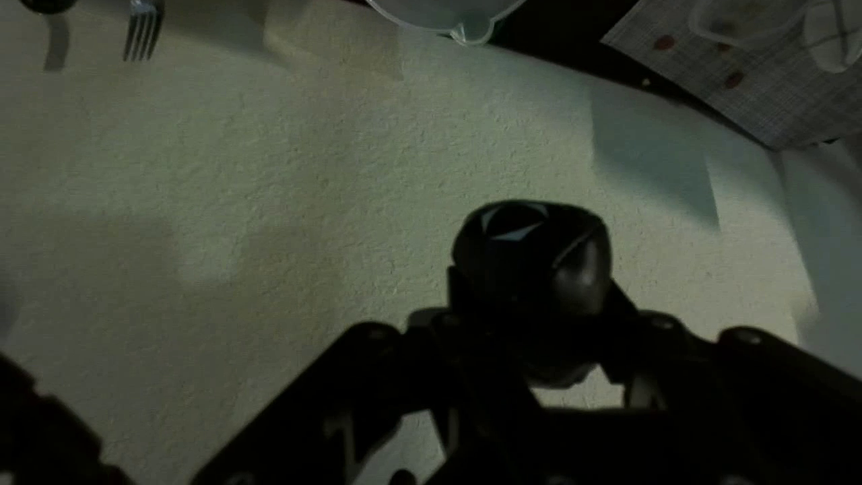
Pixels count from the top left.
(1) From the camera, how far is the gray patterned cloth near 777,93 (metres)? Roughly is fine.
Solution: 0.52 meters.
